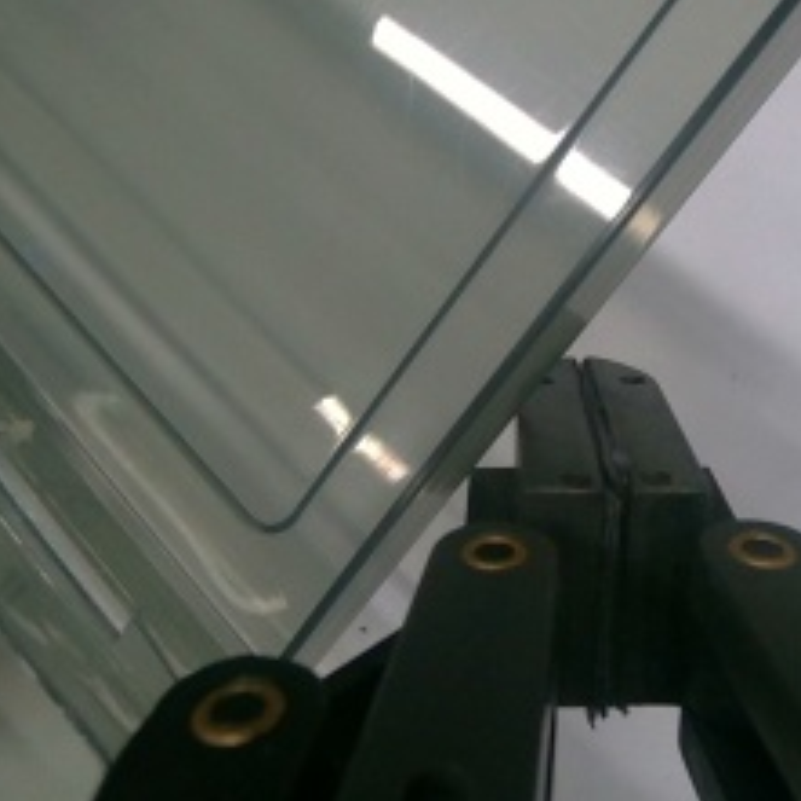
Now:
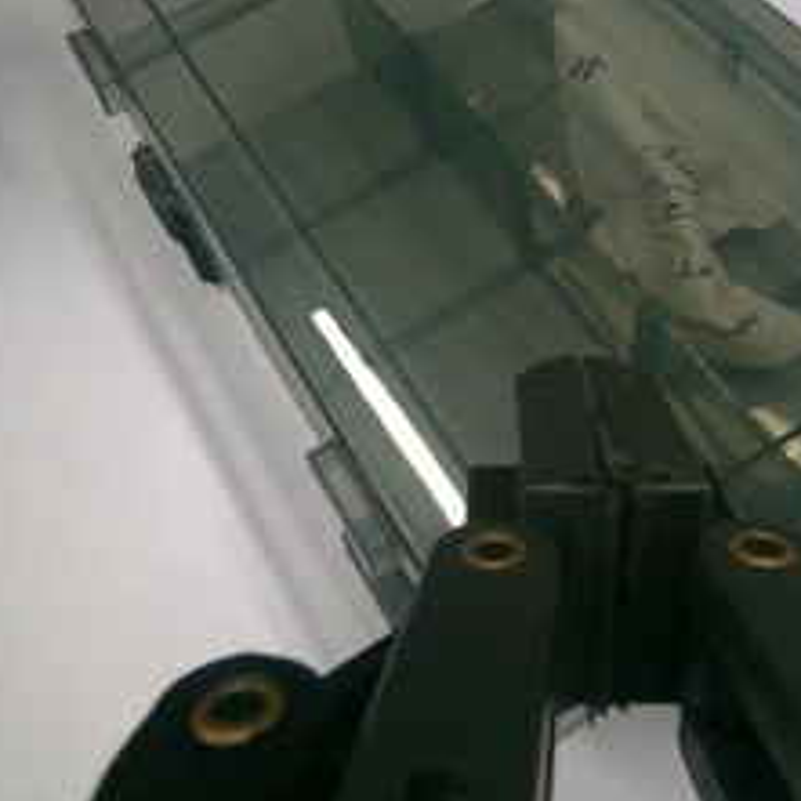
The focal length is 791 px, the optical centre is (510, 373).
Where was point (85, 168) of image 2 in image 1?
out of view
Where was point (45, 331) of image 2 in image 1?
out of view
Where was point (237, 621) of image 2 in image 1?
out of view
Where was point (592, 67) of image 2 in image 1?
out of view
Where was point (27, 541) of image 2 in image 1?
out of view
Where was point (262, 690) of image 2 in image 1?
on the gripper
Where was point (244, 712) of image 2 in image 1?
on the gripper
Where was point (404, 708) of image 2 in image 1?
on the gripper
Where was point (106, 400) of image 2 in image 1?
out of view
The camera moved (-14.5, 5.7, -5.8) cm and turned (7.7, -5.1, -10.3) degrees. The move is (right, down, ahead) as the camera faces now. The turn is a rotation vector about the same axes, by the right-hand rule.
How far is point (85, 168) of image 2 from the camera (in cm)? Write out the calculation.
Match in image 1: out of view, so can't triangulate
Depth by eye: about 23.9 cm
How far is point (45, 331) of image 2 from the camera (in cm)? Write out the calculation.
Match in image 1: out of view, so can't triangulate
Depth by eye: about 21.3 cm
